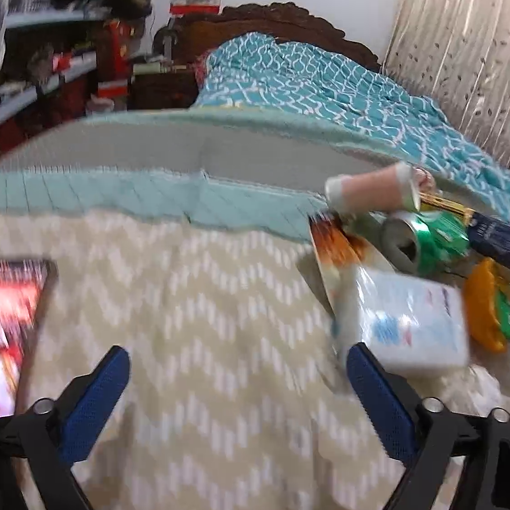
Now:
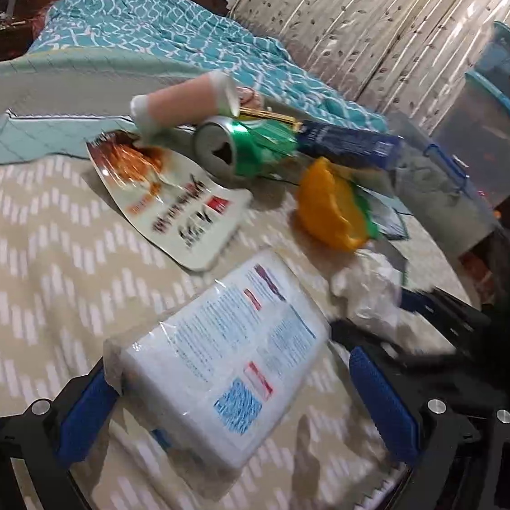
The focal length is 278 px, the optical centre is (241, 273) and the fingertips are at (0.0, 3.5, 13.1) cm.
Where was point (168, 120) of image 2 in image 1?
[360, 207]
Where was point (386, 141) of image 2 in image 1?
out of view
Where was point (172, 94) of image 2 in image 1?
[364, 184]
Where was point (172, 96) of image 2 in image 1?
[364, 186]
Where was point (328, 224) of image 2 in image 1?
[483, 325]
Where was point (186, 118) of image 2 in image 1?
[375, 207]
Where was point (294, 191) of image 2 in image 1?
[460, 283]
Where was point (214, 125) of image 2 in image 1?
[402, 223]
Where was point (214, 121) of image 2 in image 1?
[402, 218]
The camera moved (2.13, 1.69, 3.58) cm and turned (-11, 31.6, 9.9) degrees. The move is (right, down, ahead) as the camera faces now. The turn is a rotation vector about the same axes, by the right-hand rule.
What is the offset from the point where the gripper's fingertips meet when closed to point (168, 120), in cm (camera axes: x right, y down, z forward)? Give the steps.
Match in image 1: (360, 207)
Lens distortion: too large to triangulate
Depth ≈ 20.9 cm
Right of the camera ≈ -6.3 cm
Down from the camera ≈ -13.3 cm
Offset = (right, down, depth) − fingertips = (-6.3, -13.3, 20.9) − (0.0, 3.5, 13.1) = (-6.3, -16.8, 7.8) cm
Is that point where the fingertips would close? no
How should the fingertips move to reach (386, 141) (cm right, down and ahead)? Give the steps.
Match in image 1: out of view, so can't triangulate
Depth ≈ 20.0 cm
Right of the camera ≈ 12.8 cm
Down from the camera ≈ -11.6 cm
Offset = (right, down, depth) − fingertips = (12.8, -11.6, 20.0) − (0.0, 3.5, 13.1) = (12.8, -15.1, 6.9) cm
Is that point where the fingertips would close? no
